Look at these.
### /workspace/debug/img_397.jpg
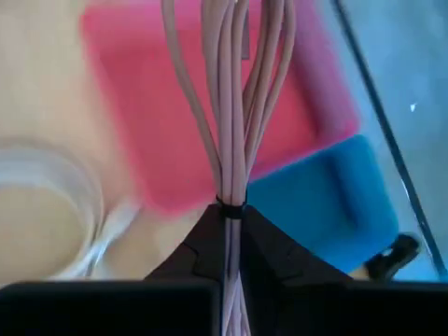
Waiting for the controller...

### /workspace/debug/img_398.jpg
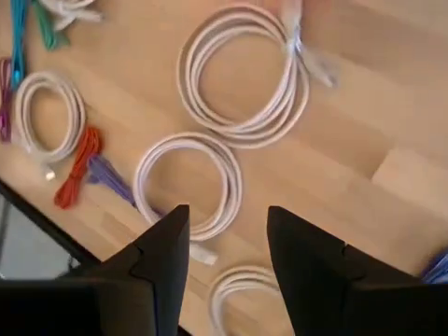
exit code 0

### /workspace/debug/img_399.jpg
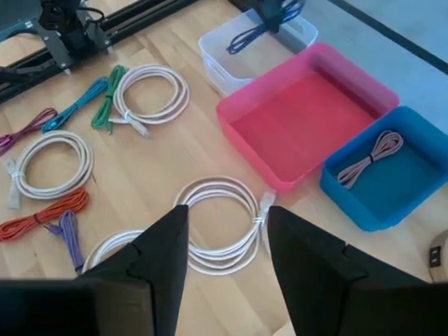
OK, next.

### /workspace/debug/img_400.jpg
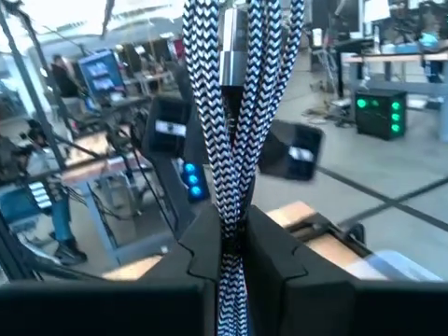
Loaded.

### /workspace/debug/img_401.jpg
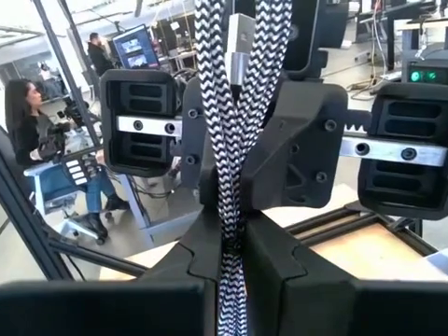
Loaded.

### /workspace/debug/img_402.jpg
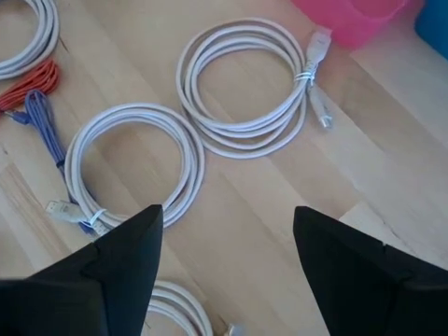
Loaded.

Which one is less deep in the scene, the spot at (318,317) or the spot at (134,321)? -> The spot at (134,321).
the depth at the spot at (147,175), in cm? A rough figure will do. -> Approx. 34 centimetres.
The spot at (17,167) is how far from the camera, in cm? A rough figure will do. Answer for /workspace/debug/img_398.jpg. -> Approx. 53 centimetres.
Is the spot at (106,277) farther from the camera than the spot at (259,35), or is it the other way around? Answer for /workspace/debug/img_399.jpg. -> The spot at (259,35).
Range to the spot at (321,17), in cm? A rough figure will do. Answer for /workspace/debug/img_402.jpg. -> Approx. 33 centimetres.
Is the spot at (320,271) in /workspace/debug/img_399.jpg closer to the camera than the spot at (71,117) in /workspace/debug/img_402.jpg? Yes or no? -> Yes.
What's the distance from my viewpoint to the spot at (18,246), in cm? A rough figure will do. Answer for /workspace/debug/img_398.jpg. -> Approx. 57 centimetres.
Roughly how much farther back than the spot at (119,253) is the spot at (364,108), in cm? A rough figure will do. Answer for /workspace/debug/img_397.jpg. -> Approx. 142 centimetres.
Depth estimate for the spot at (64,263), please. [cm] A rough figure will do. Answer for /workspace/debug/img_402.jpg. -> Approx. 6 centimetres.
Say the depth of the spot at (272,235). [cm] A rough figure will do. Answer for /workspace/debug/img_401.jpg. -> Approx. 8 centimetres.
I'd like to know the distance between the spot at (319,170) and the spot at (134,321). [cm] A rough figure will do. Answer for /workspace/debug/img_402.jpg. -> Approx. 28 centimetres.
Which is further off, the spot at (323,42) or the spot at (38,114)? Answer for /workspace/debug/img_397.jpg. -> The spot at (323,42).
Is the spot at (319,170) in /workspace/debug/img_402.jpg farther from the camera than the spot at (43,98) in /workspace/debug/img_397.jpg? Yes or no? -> Yes.
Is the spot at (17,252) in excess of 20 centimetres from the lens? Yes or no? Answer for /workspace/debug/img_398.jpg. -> Yes.
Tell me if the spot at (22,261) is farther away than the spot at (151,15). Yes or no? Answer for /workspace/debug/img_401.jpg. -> No.
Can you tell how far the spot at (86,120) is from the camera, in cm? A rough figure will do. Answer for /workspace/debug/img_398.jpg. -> Approx. 44 centimetres.
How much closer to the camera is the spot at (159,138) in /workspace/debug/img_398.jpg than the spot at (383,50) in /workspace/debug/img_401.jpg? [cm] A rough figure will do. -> 396 centimetres.
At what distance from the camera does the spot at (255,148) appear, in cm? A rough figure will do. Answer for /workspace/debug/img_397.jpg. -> Approx. 11 centimetres.
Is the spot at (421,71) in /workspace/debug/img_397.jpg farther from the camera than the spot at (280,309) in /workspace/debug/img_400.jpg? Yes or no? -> Yes.
